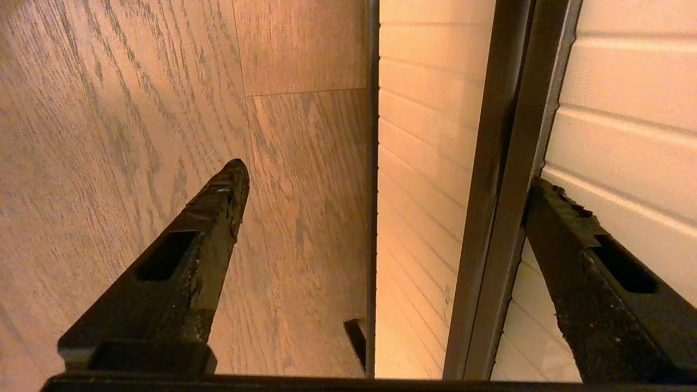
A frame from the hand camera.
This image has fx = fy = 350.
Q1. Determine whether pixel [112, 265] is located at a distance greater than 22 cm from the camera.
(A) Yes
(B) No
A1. A

